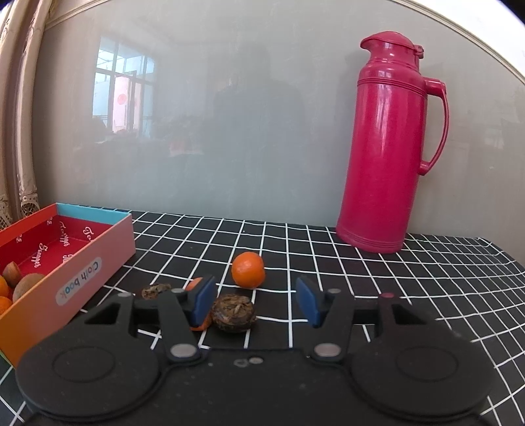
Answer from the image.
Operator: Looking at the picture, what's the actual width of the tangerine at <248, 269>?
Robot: 1.5 inches.
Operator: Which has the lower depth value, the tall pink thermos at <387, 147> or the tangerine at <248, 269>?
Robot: The tangerine.
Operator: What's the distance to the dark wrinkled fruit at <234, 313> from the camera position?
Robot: 8.0 inches.
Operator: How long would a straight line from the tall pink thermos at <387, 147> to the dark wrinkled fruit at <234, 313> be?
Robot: 12.9 inches.
